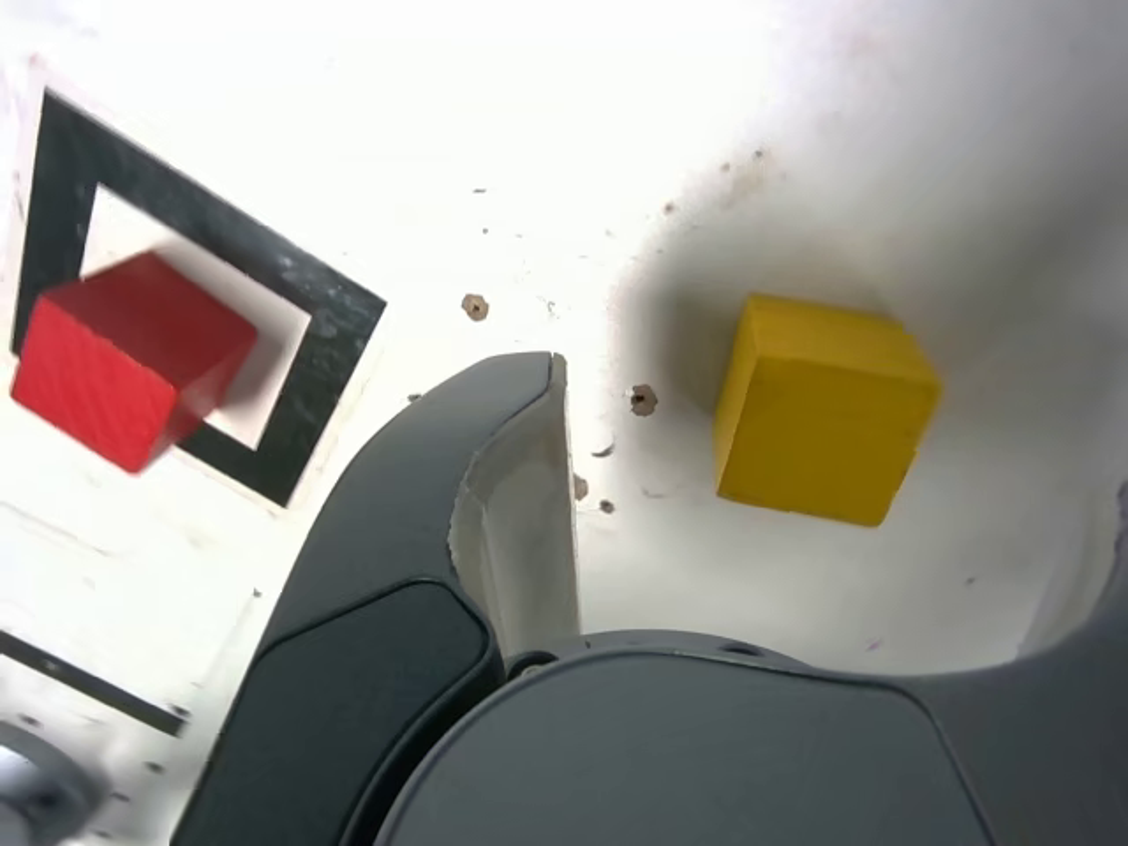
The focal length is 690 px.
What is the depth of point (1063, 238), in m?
0.161
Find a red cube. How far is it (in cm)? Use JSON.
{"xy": [126, 358], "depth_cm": 17.6}
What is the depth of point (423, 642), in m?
0.068
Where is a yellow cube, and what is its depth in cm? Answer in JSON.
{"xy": [822, 408], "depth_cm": 15.0}
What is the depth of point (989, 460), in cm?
19.3
